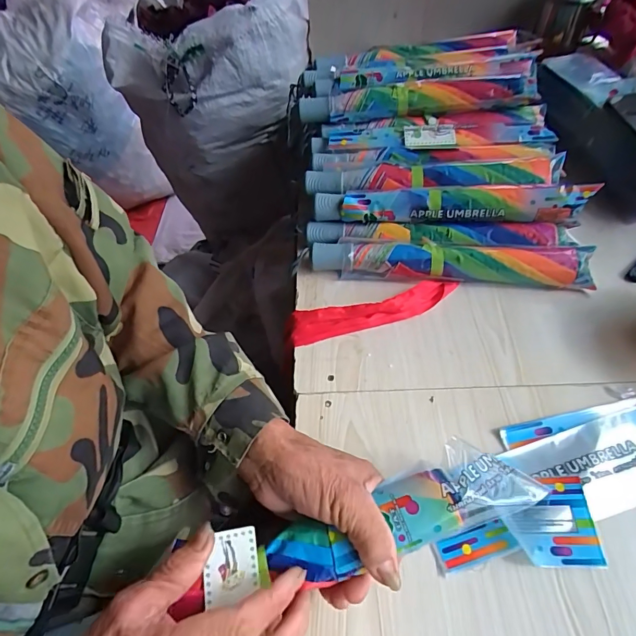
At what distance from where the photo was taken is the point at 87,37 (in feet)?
4.226

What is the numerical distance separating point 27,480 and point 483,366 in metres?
0.433

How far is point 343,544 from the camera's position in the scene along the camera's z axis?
30.8cm

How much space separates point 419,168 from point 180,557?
0.542 m

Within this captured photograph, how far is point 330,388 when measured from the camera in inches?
18.49

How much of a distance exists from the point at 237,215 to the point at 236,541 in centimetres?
80.4

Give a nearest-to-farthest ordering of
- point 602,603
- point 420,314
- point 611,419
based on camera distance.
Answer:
point 602,603 → point 611,419 → point 420,314

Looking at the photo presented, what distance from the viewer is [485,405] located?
17.52 inches

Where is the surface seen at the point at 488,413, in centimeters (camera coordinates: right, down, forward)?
(18.4, 10.3, 44.0)

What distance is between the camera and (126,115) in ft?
4.701

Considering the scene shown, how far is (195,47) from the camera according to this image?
721 mm

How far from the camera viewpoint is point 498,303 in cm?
51.8

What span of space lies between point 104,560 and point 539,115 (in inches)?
30.74

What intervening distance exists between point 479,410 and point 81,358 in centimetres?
38.3

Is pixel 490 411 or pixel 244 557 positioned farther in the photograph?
pixel 490 411

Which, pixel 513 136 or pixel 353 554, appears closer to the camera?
pixel 353 554

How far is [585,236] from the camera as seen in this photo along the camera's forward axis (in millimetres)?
579

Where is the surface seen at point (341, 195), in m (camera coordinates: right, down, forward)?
(0.032, -0.168, 0.559)

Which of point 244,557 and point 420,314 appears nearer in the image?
point 244,557

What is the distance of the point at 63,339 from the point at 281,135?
734mm

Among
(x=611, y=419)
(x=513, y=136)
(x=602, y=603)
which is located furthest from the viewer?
(x=513, y=136)

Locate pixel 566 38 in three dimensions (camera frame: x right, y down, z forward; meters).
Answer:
(0.465, -0.524, 0.762)

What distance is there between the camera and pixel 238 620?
0.254 m
